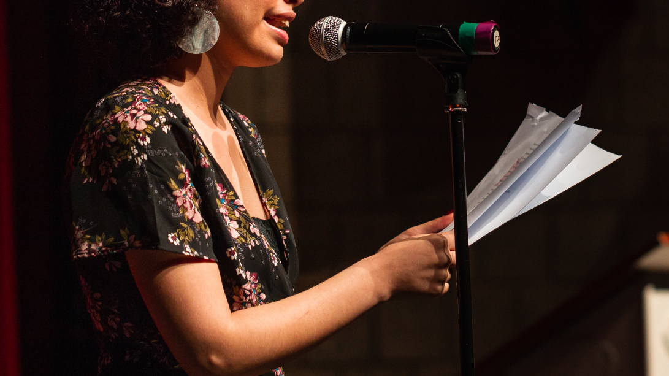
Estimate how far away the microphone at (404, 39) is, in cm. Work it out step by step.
Edge pixels: (308, 38), (501, 38)
Actual span parallel to the image plane ≈ 22.5 cm
Span in pixels = 501 − 308 = 193 px
Focal length ≈ 3330 px
Depth = focal length × actual span ÷ span in pixels = 3330 × 22.5 ÷ 193 = 388.2 cm
